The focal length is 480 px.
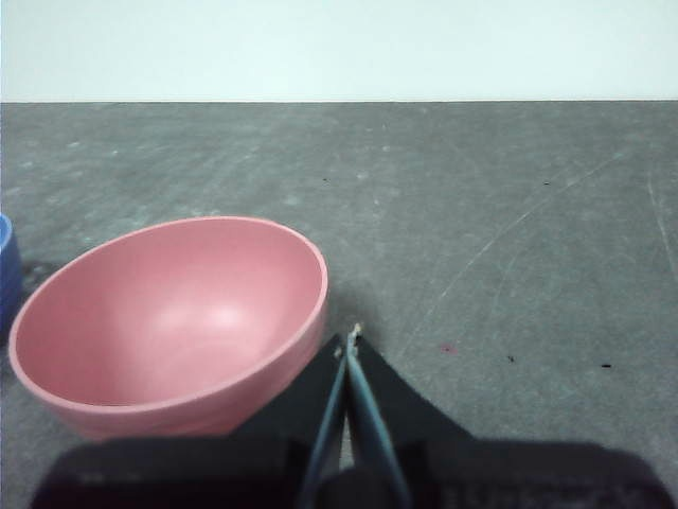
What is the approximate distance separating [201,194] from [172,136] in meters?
0.204

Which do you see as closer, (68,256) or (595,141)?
(68,256)

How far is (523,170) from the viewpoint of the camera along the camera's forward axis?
50.2cm

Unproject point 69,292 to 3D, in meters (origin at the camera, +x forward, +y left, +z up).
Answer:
(0.262, 0.152, -0.021)

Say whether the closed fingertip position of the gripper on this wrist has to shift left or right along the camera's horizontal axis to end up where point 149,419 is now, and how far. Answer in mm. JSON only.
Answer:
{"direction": "left", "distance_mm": 72}

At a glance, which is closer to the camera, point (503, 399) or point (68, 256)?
point (503, 399)

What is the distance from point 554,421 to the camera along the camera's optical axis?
9.80 inches

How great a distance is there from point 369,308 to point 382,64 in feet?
1.659

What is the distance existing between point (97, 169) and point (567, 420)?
550 millimetres

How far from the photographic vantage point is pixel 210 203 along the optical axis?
0.481 metres

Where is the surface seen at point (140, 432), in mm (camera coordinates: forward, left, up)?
(180, 77, -67)

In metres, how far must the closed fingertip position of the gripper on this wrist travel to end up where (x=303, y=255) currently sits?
0.138

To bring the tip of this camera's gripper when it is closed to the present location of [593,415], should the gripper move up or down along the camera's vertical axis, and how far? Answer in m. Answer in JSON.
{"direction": "down", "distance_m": 0.059}

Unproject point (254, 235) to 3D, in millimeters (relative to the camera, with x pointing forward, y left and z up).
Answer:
(296, 58, 11)

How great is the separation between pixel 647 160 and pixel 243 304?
1.474ft

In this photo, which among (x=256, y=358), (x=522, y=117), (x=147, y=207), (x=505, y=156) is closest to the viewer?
(x=256, y=358)

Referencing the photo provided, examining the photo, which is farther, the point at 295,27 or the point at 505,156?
the point at 295,27

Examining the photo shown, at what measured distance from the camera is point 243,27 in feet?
2.378

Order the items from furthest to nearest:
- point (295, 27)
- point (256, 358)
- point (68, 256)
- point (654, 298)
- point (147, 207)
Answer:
point (295, 27), point (147, 207), point (68, 256), point (654, 298), point (256, 358)

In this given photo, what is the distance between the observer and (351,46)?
0.714 metres

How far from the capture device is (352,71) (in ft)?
2.405

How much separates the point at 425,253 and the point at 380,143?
250 mm

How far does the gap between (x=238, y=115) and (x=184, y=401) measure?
61.2cm

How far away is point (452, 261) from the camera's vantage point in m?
0.373

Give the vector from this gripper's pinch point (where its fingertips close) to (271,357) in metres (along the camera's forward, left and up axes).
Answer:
(0.060, 0.031, -0.017)

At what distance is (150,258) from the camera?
0.972 ft

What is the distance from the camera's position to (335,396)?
10.1 cm
